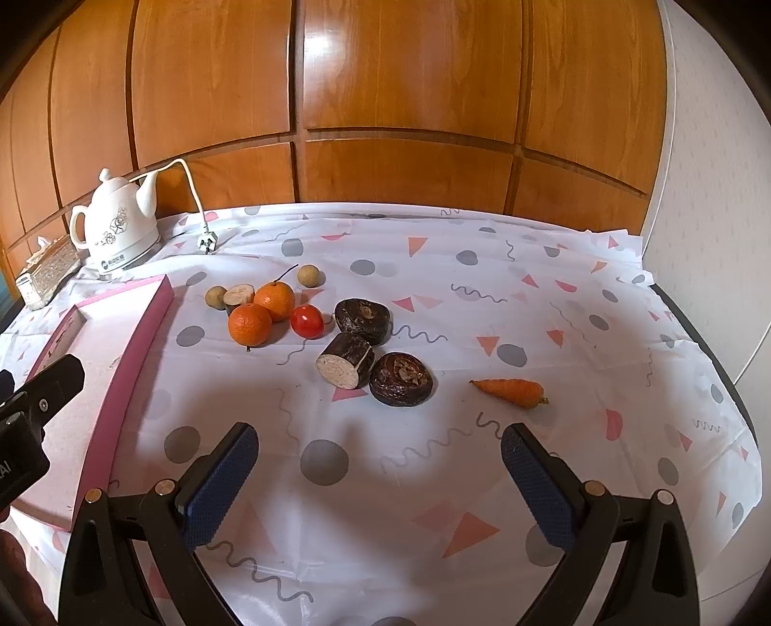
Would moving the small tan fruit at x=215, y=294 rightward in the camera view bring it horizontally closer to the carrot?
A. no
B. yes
B. yes
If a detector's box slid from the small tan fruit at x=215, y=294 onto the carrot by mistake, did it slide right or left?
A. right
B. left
A. right
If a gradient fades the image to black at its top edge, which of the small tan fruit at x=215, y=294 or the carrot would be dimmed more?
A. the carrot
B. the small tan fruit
B. the small tan fruit
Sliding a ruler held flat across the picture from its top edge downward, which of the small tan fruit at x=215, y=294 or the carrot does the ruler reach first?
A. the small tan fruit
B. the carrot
A. the small tan fruit
